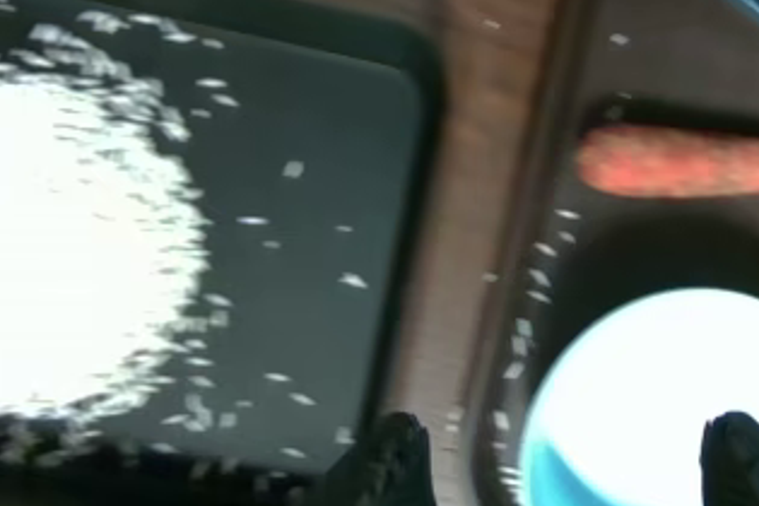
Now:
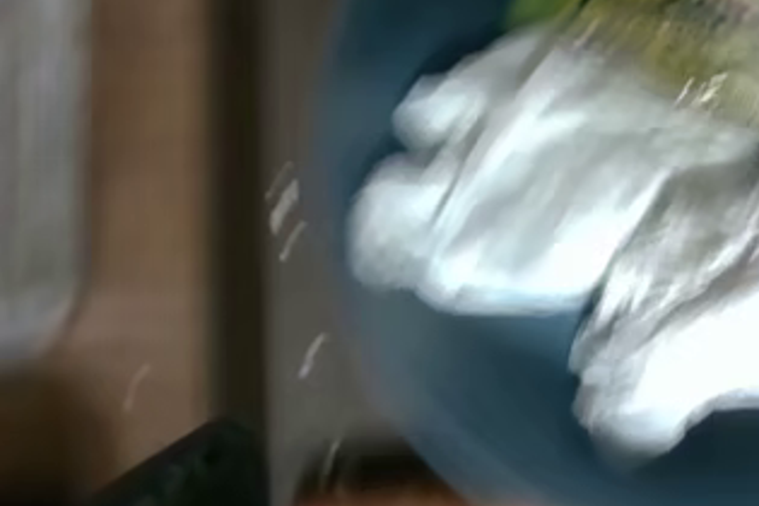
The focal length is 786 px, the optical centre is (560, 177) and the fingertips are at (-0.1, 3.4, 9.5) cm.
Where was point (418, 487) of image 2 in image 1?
[675, 128]
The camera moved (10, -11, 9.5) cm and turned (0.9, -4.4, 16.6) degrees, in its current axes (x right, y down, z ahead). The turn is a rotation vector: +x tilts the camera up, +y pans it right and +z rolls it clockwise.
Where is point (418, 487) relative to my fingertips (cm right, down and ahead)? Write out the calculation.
Match in image 1: (675, 128)
Lens distortion: small
Without the rotation = (675, 128) rotated by (-0.9, 4.4, -16.6) degrees = (719, 100)
Disparity in y = 100 − 487 = -387 px
Pixels from centre = 100 − 177 = -77 px
Depth = (focal length × move down − pixels from centre × move ahead) / disparity = (786 × (-11) − (-77) × 9.5) / (-387) = (-8646 − (-731.5)) / (-387) = -7914.5 / (-387) = 20.5 cm
Right of the camera = (x − centre x) × depth / focal length = (418 − 560) × 20.5 / 786 = -3.7 cm
Down from the camera = (y − centre y) × depth / focal length = (487 − 177) × 20.5 / 786 = 8.1 cm
Offset = (right, down, depth) − fingertips = (-3.7, 8.1, 20.5) − (-0.1, 3.4, 9.5) = (-3.6, 4.7, 11.0) cm
Would the fingertips close on that exact spot? no
